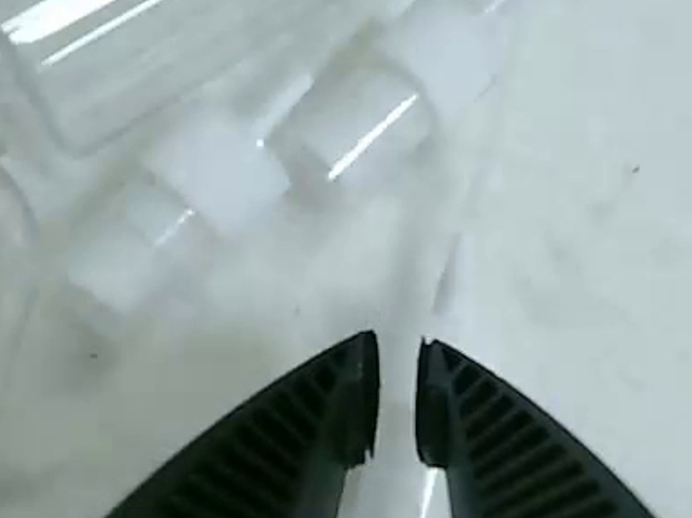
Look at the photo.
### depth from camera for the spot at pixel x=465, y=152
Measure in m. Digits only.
0.179

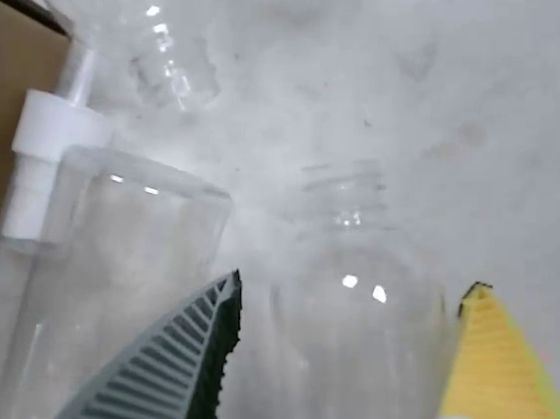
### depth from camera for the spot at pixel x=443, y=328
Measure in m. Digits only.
0.125

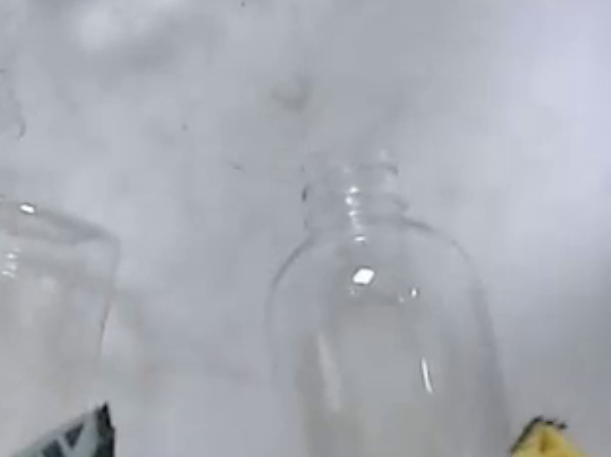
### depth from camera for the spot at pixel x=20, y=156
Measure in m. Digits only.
0.209

